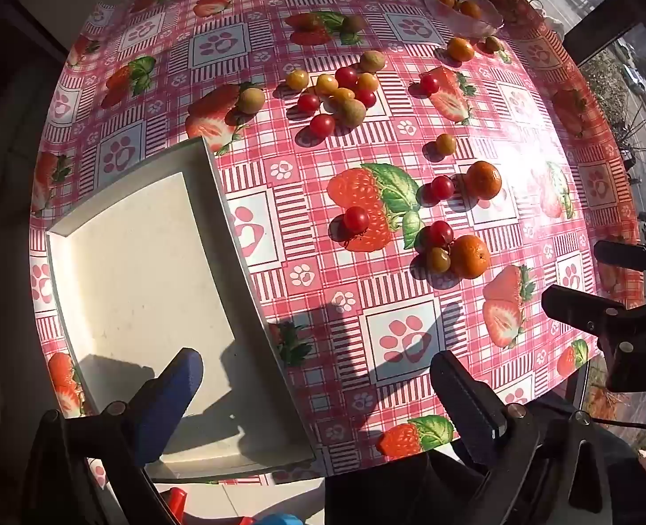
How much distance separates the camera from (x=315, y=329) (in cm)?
22.9

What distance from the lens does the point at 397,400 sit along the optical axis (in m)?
0.229

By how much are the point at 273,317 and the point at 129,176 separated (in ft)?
0.619

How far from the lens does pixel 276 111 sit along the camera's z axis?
0.237 m

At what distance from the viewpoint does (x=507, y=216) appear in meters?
0.243

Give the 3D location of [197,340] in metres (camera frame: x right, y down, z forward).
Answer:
(-0.111, 0.068, 0.218)

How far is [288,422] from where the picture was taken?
220 millimetres

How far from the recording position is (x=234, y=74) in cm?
23.6

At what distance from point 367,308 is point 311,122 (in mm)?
171

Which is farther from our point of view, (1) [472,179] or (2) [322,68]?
(2) [322,68]

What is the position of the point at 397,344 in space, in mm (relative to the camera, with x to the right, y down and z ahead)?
(67, 73, 232)

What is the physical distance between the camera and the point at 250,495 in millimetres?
744

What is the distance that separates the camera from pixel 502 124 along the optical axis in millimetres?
253

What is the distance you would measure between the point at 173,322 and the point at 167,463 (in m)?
0.172

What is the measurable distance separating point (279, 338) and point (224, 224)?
0.110 m

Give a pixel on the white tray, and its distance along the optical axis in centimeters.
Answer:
(134, 279), 21.6 centimeters

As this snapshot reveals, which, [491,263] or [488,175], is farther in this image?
[491,263]
